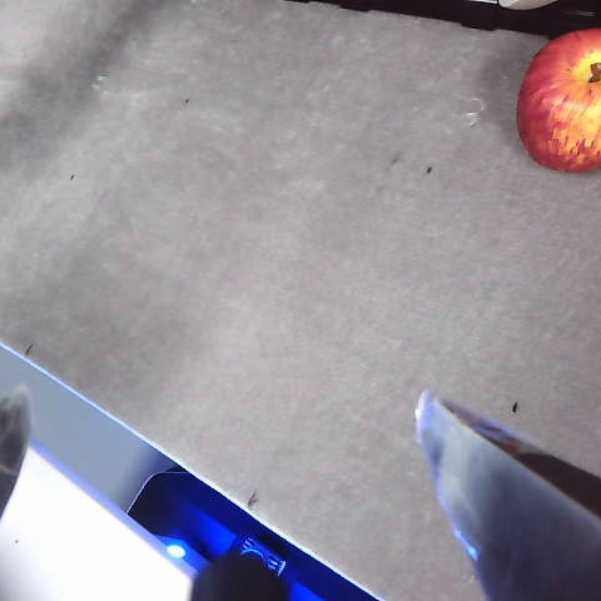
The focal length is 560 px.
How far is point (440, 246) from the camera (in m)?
0.367
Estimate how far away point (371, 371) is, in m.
0.355
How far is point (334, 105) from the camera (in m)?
0.432
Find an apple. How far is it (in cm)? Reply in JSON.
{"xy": [570, 97], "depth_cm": 30.6}
